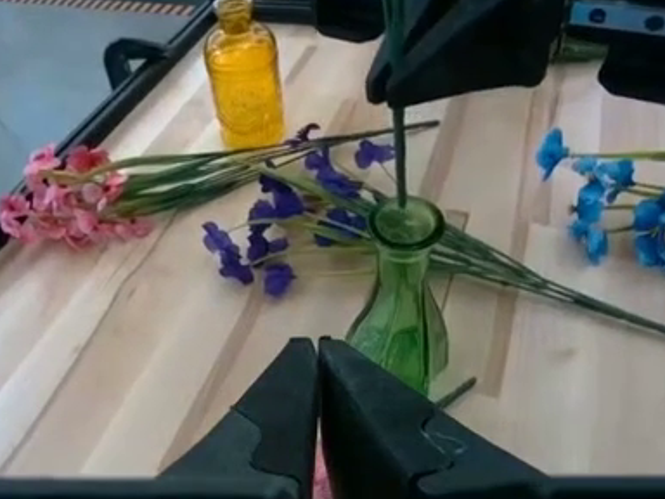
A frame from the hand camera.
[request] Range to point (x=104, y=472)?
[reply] 12.4 inches
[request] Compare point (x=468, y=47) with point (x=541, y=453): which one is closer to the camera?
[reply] point (x=468, y=47)
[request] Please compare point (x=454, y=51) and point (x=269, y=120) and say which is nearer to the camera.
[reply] point (x=454, y=51)
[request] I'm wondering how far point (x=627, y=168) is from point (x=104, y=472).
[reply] 15.7 inches
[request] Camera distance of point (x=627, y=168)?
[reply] 16.3 inches
